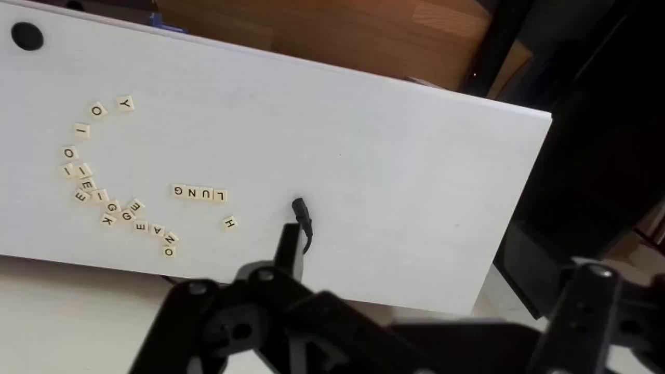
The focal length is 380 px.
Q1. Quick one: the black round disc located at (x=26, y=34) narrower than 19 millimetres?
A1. No.

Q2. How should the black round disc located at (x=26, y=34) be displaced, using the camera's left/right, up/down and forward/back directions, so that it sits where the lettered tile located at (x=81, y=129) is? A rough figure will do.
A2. 31 millimetres to the right / 105 millimetres down / 51 millimetres forward.

